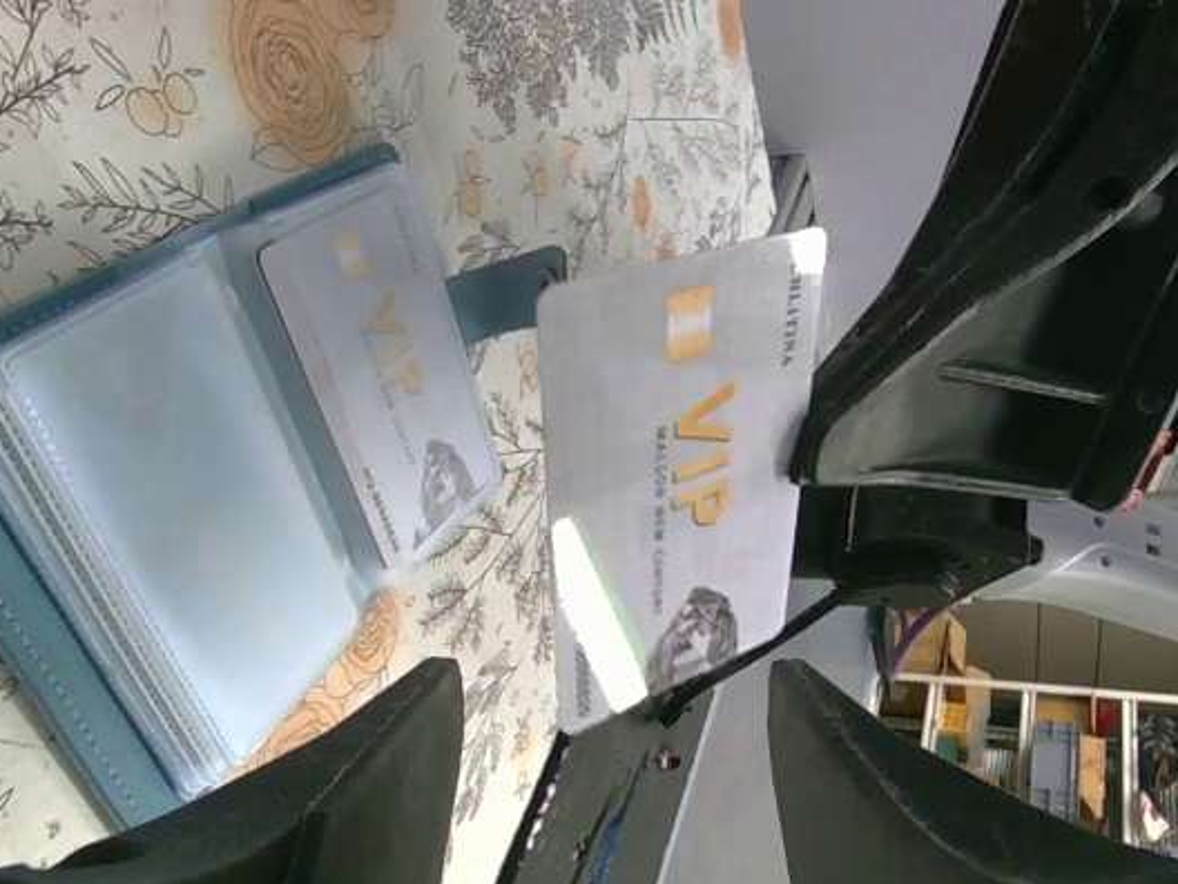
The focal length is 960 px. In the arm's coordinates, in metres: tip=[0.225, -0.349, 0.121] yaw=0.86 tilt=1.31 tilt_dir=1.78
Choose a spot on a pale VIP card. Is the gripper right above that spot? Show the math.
Pale VIP card: pixel (677, 335)
Going straight down, the gripper lands at: (169, 641)
Error right in the picture ≈ 0.002 m
Error up in the picture ≈ 0.050 m
Picture right, in the arm's axes = (cos(yaw), sin(yaw)) = (cos(0.86), sin(0.86)) = (0.652, 0.758)
Picture up, in the arm's axes = (-sin(yaw), cos(yaw)) = (-0.758, 0.652)
Move = error right × picture right + error up × picture up = 0.002 × (0.652, 0.758) + 0.050 × (-0.758, 0.652) = (-0.037, 0.034) m
New position = tip + move = (0.225, -0.349) + (-0.037, 0.034) = (0.188, -0.315) m
Distance to move = √((-0.037)² + 0.034²) = 0.050 m
Lined up (within 0.02 m)? 0.050 ≥ 0.02, so no
